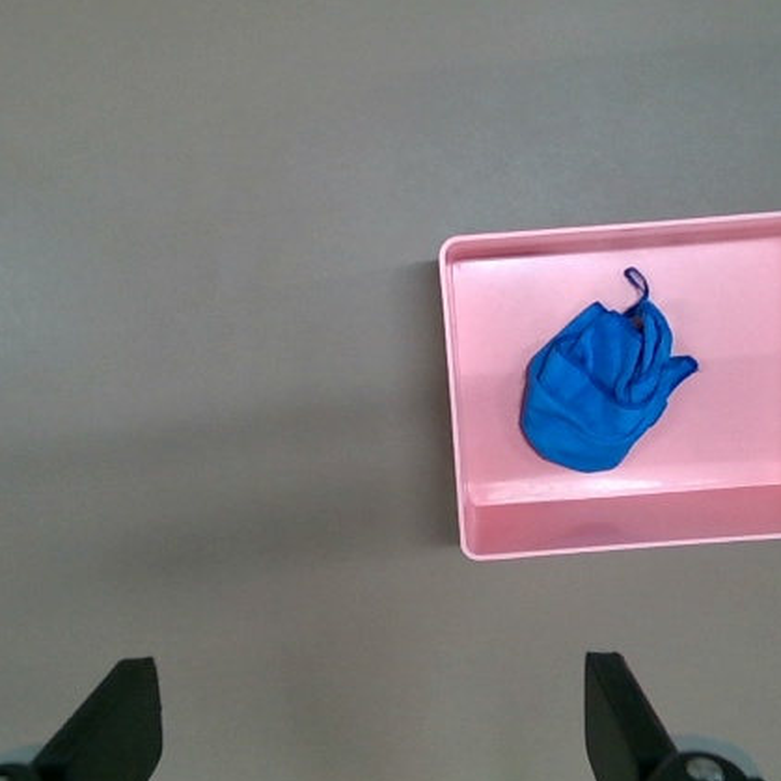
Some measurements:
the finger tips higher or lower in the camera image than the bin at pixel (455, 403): lower
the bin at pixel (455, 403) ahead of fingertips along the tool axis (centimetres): 38.8
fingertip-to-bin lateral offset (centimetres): 4.2 right
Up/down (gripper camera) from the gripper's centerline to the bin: up
